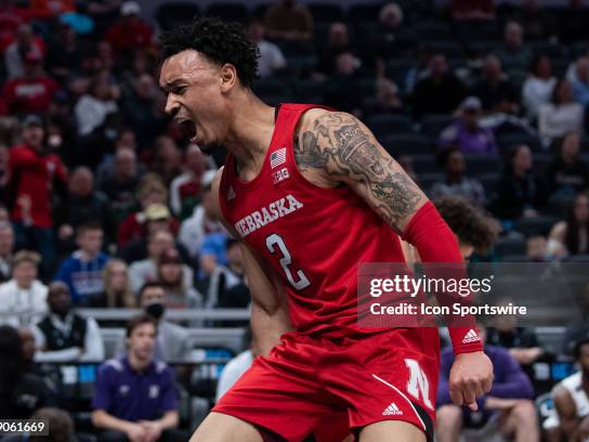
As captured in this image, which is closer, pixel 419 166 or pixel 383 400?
pixel 383 400

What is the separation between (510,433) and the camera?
313 inches

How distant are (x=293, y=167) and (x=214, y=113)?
1.12ft

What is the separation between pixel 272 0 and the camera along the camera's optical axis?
16845 mm

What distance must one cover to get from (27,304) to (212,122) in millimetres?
5593

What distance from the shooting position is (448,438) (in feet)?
25.4

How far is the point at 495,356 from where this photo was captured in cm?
800

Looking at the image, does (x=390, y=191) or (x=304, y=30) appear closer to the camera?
(x=390, y=191)

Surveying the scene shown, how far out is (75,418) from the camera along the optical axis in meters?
8.29

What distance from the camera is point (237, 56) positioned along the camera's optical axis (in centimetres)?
415

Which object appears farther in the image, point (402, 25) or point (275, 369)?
point (402, 25)

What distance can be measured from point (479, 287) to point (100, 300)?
5912 mm

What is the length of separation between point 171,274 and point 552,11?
30.2ft

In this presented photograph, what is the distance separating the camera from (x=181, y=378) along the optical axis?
8612 millimetres

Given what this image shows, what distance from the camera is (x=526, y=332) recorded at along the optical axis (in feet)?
28.6

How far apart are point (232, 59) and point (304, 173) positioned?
0.51m

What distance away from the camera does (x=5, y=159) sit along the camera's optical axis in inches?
447

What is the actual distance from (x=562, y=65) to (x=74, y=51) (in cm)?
629

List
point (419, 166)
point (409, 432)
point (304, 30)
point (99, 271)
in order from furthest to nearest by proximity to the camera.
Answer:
point (304, 30), point (419, 166), point (99, 271), point (409, 432)

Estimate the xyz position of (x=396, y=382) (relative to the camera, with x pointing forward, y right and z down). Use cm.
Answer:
(394, 35, 55)

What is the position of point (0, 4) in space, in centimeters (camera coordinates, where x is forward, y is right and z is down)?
(1422, -358, -263)

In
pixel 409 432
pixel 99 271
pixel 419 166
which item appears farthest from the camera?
pixel 419 166

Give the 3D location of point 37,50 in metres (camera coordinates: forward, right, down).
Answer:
(13.16, -2.90, -1.92)
